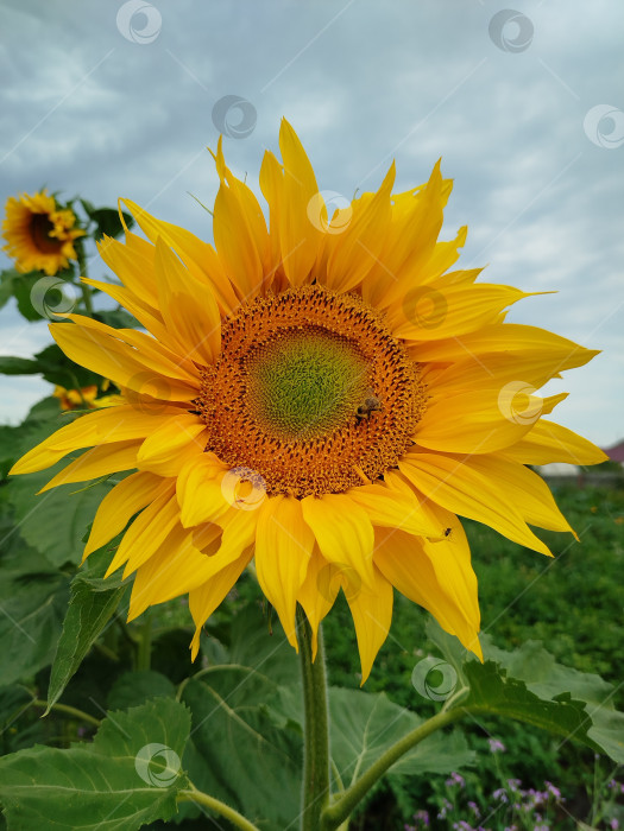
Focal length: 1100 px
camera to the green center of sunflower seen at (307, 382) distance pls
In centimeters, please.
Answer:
Maybe 55.0 cm.
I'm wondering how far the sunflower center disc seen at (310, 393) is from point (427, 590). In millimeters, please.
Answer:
It comes to 121 mm.
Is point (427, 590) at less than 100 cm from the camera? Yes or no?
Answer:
Yes.
